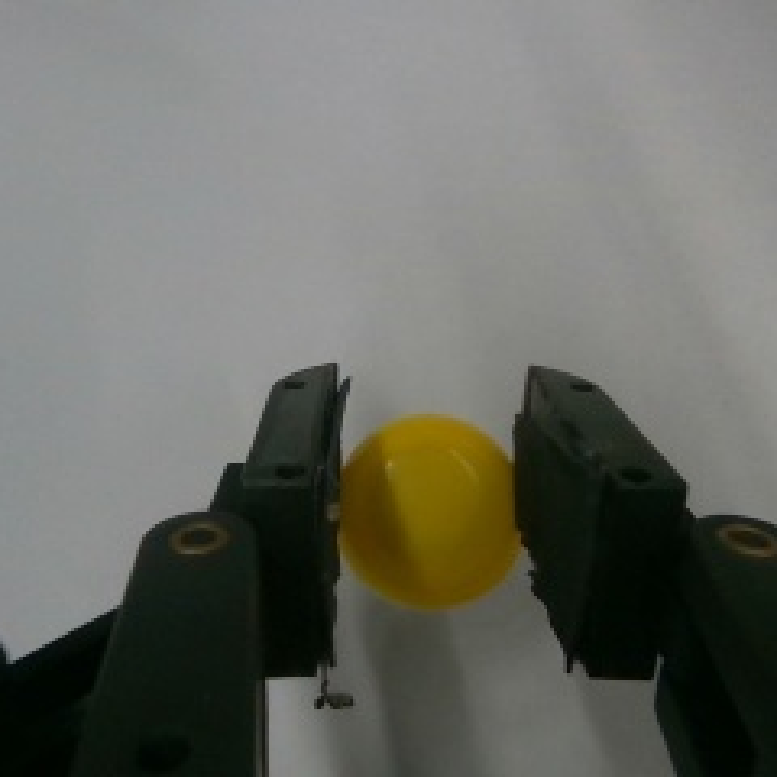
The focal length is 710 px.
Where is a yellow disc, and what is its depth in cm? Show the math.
Position in the image: (425, 522)
Endpoints: (428, 416), (428, 607)
Size in the image = 607 − 416 = 191 px
Real size ≈ 2.3 cm
Depth = focal length × real size ÷ size in the image = 710 × 2.3 ÷ 191 = 8.5 cm
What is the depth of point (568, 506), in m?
0.08
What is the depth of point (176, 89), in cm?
17.7
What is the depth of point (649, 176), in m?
0.17
